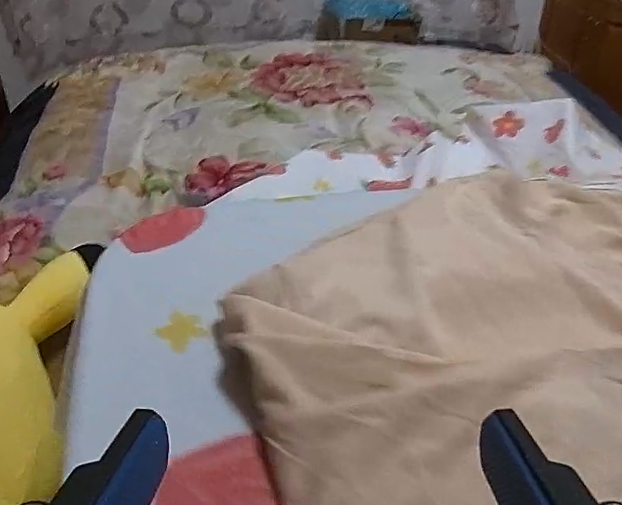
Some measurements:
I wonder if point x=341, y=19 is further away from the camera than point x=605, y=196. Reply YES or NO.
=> YES
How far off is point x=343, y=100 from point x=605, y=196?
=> about 30 in
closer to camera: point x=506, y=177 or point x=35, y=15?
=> point x=506, y=177
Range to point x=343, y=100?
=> about 37 in
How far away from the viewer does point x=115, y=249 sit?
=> about 8 in
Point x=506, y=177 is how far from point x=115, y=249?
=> about 8 in
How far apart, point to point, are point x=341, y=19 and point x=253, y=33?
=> about 14 in
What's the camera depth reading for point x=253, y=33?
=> about 69 in
